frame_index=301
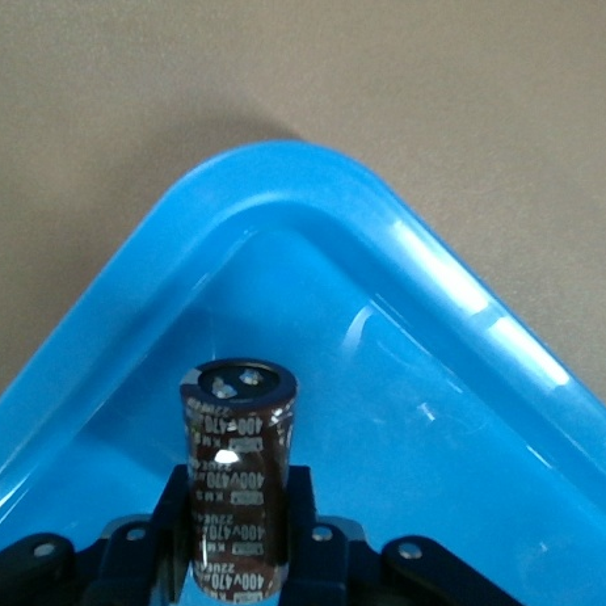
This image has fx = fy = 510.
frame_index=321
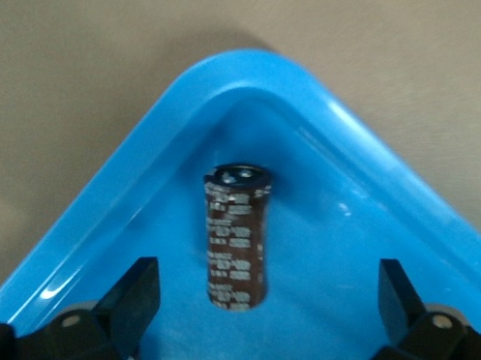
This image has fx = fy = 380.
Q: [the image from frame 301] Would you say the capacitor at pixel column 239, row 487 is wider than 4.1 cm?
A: nope
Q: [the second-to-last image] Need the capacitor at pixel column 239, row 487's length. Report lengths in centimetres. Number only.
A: 6.5
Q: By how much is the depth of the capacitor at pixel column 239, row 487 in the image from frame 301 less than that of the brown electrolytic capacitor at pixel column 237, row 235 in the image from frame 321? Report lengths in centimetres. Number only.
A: 3.5
